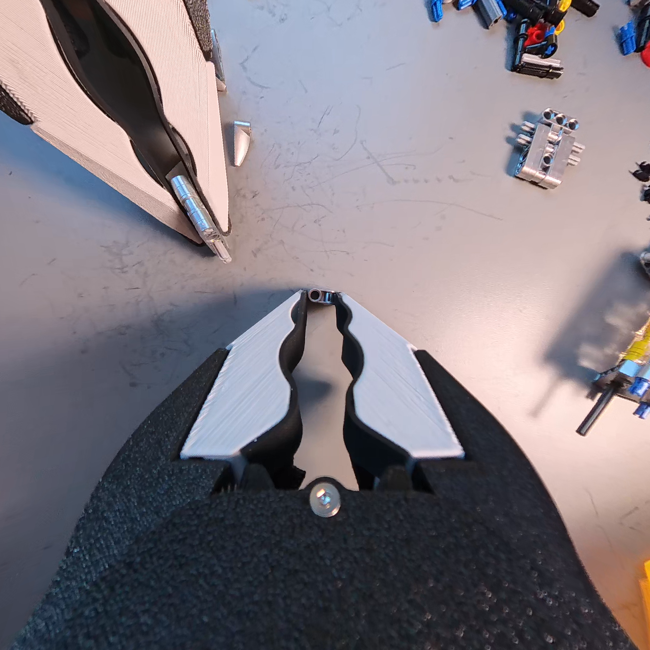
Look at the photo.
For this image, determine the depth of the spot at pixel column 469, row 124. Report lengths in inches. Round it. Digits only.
6
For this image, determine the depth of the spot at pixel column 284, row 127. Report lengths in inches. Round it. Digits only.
6
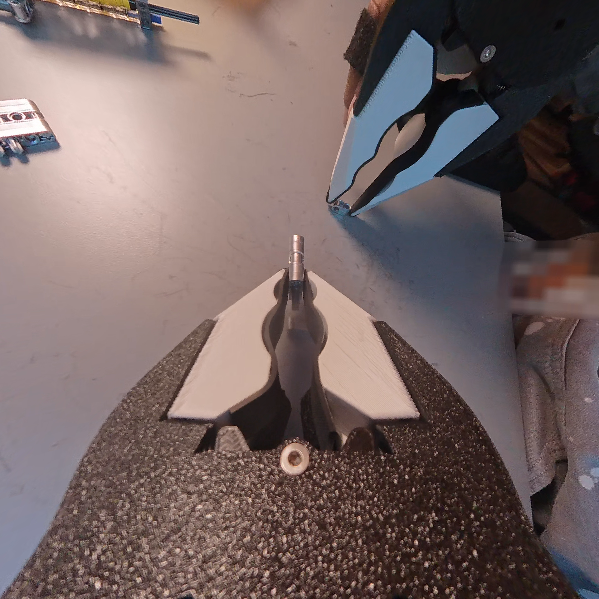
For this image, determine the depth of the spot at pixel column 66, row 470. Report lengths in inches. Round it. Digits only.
4
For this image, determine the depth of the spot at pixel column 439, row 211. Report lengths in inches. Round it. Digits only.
10
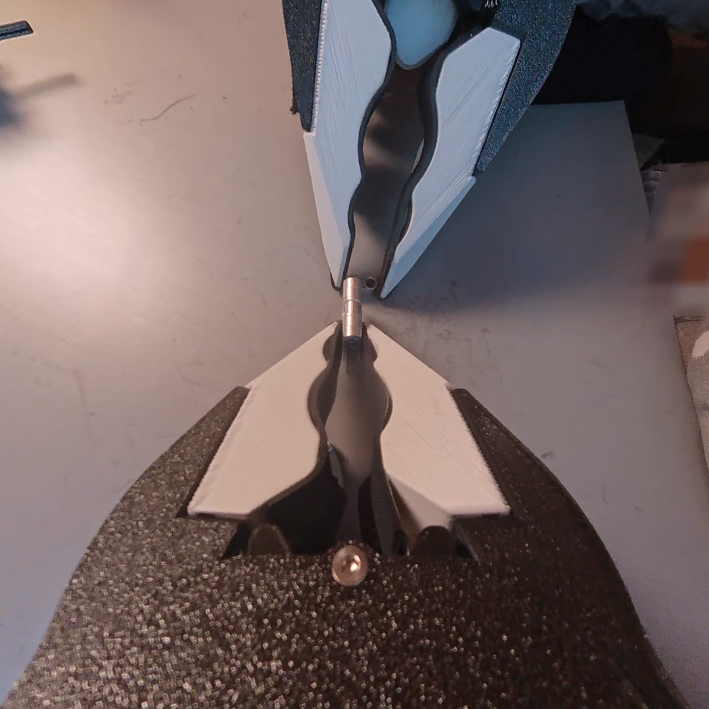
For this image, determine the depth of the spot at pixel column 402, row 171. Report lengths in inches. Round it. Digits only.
7
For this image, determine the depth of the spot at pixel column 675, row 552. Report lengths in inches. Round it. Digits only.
6
